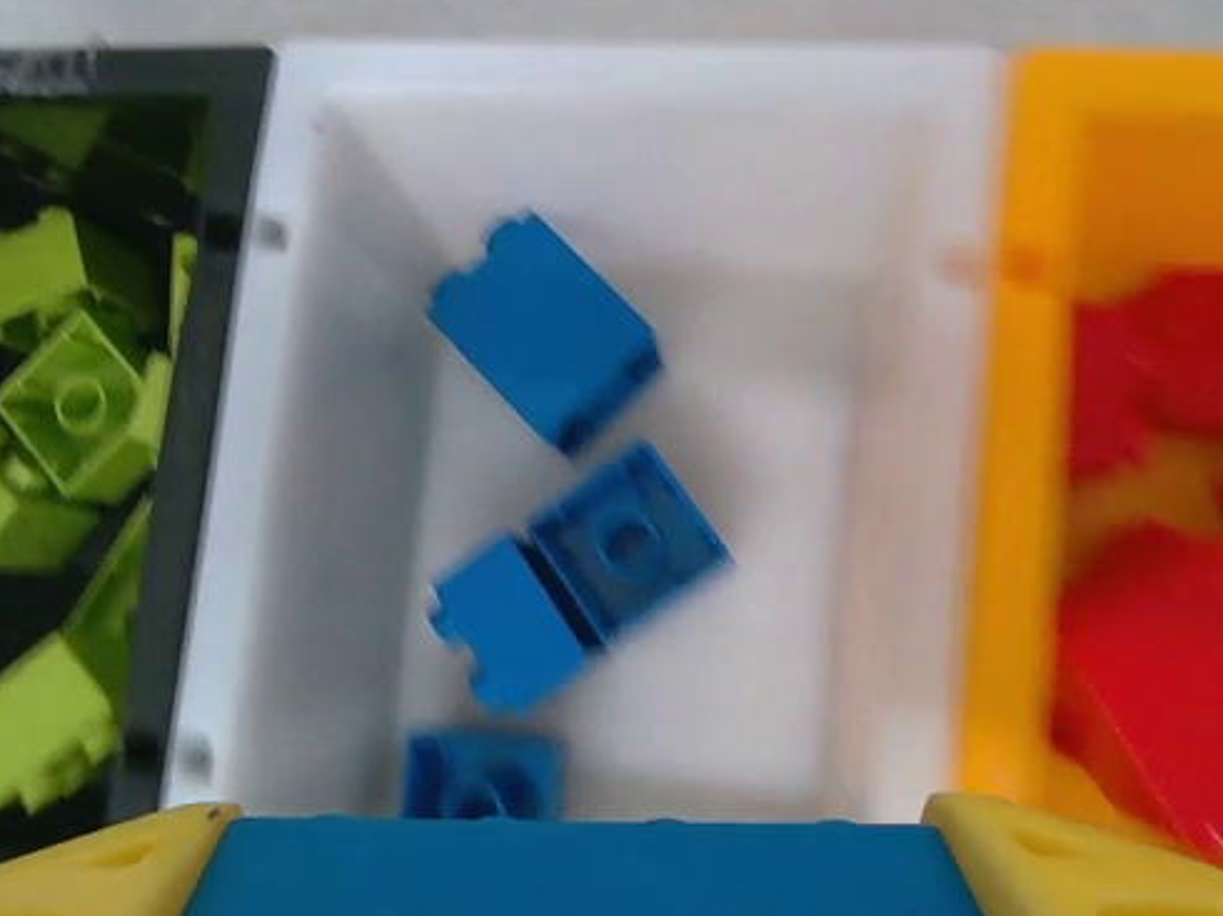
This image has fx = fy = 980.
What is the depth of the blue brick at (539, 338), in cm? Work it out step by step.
Physical span ≈ 3.2 cm
Edges: (491, 386), (601, 277)
Span in the image = √((601 − 491)² + (386 − 277)²) = 155 px
Distance = focal length × physical span / span in the image = 980 × 3.2 / 155 = 20.2 cm
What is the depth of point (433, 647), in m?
0.231
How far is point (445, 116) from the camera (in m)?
0.173
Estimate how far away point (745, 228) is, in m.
0.204
